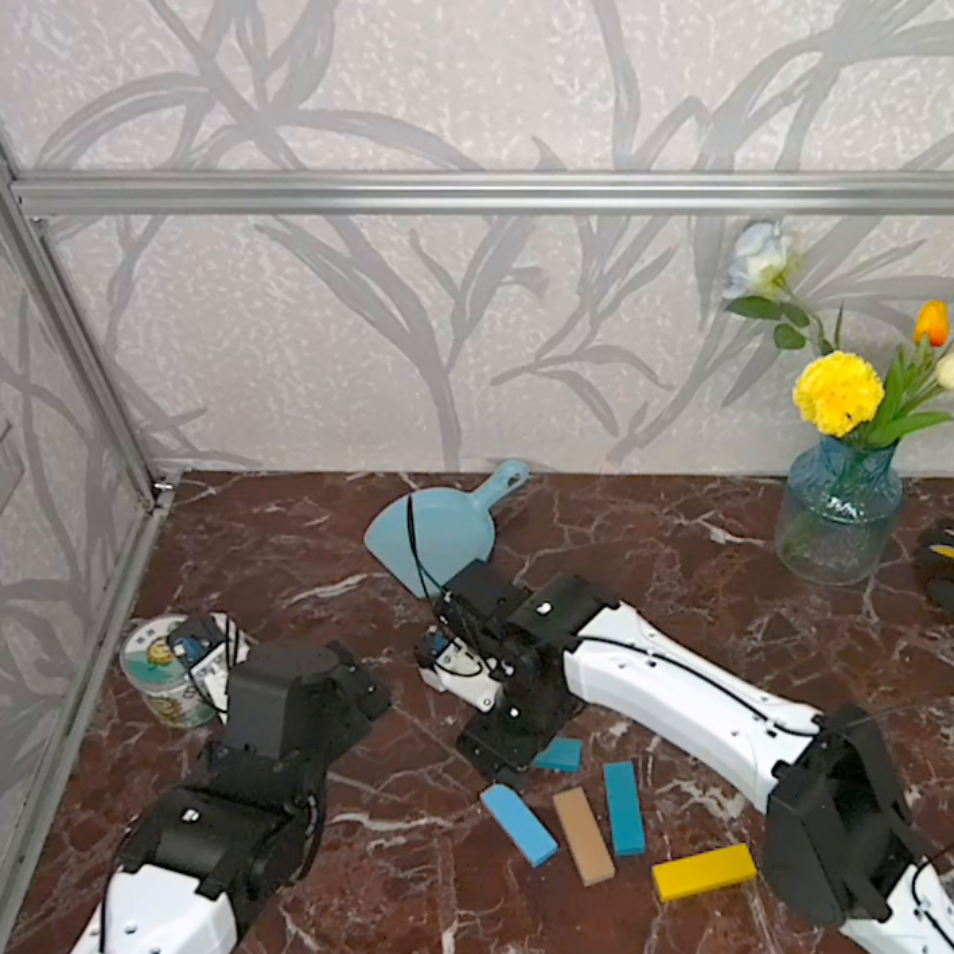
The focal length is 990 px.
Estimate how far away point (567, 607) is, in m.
0.720
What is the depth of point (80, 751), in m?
1.006
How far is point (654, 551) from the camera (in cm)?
116.8
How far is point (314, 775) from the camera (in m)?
0.649
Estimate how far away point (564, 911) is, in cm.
89.1
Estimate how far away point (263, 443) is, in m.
1.235
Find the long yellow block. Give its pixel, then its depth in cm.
(677, 876), 91.1 cm
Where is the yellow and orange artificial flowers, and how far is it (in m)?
(864, 374), 0.892 m
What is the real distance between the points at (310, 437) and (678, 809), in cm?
64.6
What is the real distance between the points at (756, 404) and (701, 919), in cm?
60.7
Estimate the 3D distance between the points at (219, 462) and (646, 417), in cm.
54.4
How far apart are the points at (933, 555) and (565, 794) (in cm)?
51.1
